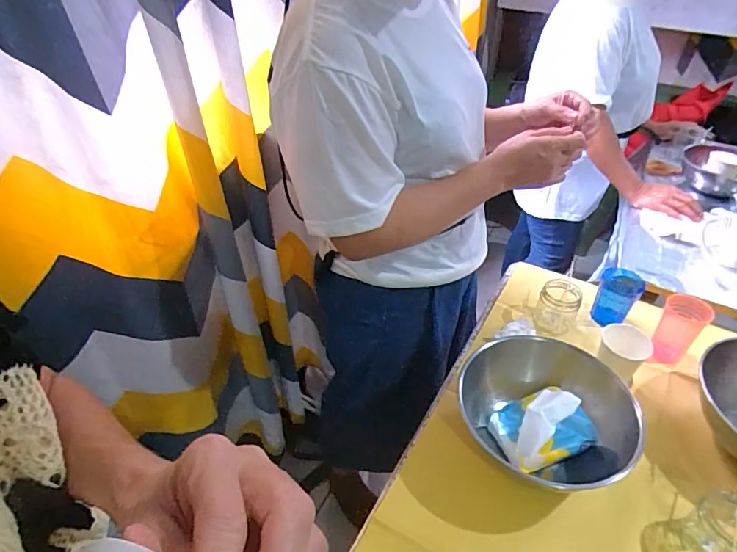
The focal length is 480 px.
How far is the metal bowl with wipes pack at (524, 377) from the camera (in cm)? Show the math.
Edges: (460, 412), (641, 412)
Real span ~ 26.5 cm
Apparent span = 641 - 460 = 181 px
Depth = focal length * real span / apparent span = 480 * 26.5 / 181 = 70.3 cm
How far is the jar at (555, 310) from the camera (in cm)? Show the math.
Edges: (568, 278), (549, 334)
Real span ~ 10.8 cm
Apparent span = sqrt((568 - 549)**2 + (334 - 278)**2) = 59 px
Depth = focal length * real span / apparent span = 480 * 10.8 / 59 = 87.9 cm
